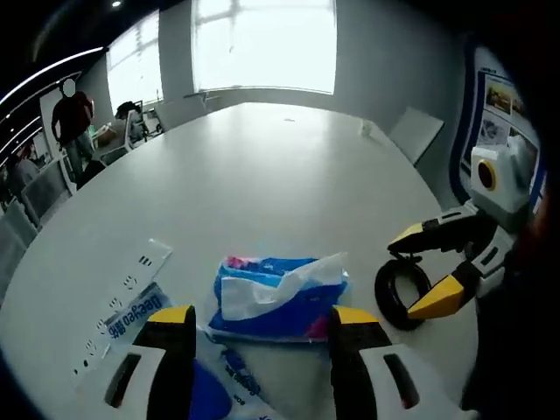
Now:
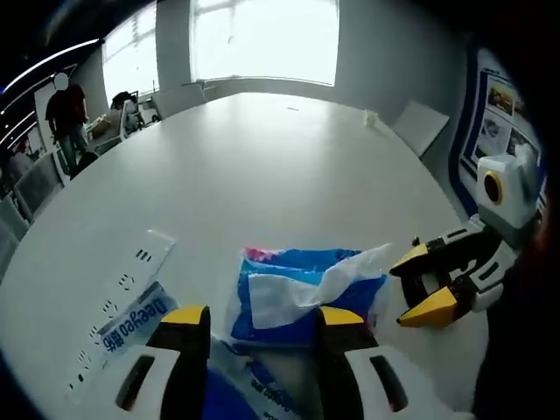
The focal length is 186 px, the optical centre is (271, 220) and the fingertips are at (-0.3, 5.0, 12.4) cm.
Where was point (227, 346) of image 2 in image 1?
[207, 336]
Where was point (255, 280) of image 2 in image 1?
[226, 282]
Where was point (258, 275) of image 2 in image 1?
[230, 278]
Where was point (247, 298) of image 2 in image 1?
[220, 296]
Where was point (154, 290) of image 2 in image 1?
[151, 289]
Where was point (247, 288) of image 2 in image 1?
[220, 288]
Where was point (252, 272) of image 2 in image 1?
[226, 276]
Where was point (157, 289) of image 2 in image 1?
[154, 288]
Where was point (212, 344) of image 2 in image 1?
[197, 340]
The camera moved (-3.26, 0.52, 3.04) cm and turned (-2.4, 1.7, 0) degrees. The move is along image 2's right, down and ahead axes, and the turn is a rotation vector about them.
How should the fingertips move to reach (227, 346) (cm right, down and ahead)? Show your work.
Same point in image 1: (207, 336)
Lens distortion: too large to triangulate
Depth by eye ~ 13.2 cm
Right of the camera ~ -3.8 cm
Down from the camera ~ 11.0 cm
From the fingertips = (right, down, depth) - fingertips = (-3.8, 11.0, 13.2) - (-0.3, 5.0, 12.4) = (-3.5, 6.0, 0.8) cm
Between the fingers? no
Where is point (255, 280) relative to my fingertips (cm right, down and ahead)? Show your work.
Same point in image 1: (226, 282)
Lens distortion: small
Without the rotation = (226, 282) rotated by (2.4, -1.7, 0) degrees = (221, 274)
Disparity in x = 221 - 255 = -34 px
Pixels from centre = 221 - 271 = -50 px
Depth = (focal length * move right - pixels from centre * move ahead) / disparity = (186 * (-3.26) - (-50) * 3.04) / (-34) = (-606.36 - (-152)) / (-34) = -454.36 / (-34) = 13.4 cm
Right of the camera ~ -1.2 cm
Down from the camera ~ 4.5 cm
From the fingertips = (right, down, depth) - fingertips = (-1.2, 4.5, 13.4) - (-0.3, 5.0, 12.4) = (-0.9, -0.5, 1.0) cm
Between the fingers? maybe
